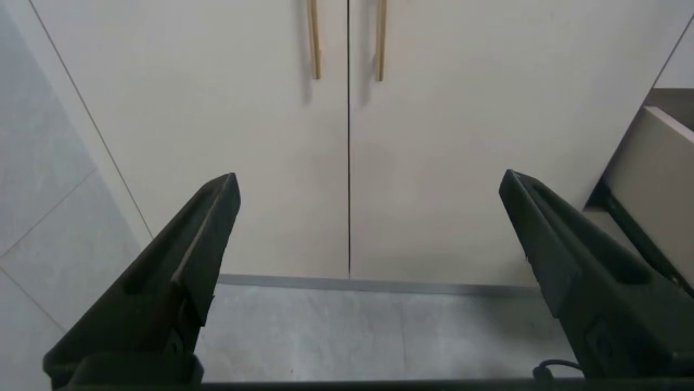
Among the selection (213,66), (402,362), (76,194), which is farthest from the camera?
(402,362)

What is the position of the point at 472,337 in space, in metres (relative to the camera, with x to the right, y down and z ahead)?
(0.286, 0.305, 0.780)

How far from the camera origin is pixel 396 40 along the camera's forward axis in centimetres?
45.5

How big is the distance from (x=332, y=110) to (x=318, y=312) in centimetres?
51.3

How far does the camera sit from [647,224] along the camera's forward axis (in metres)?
0.473

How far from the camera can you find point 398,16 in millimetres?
436

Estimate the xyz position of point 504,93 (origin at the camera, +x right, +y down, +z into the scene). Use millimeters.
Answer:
(228, -150, 494)

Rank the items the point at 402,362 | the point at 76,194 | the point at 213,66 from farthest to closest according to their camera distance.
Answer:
the point at 402,362 → the point at 76,194 → the point at 213,66

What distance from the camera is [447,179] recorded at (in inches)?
23.52

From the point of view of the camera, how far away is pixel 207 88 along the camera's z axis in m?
0.508

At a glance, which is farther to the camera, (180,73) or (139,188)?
(139,188)

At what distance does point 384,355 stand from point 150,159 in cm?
60.0

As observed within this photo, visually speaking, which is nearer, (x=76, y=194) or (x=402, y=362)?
(x=76, y=194)

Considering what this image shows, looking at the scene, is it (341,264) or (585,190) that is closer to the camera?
(585,190)

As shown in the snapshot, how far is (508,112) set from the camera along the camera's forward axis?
0.512 m

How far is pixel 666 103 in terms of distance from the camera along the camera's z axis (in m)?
0.500

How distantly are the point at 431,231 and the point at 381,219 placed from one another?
10.3 centimetres

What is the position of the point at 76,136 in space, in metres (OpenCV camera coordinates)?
(-0.436, -0.104, 0.568)

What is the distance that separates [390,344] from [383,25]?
63.5 cm

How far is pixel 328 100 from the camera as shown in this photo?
1.682ft

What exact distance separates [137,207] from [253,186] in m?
0.246

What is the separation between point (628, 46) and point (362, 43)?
13.54 inches

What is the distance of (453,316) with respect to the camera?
822 millimetres
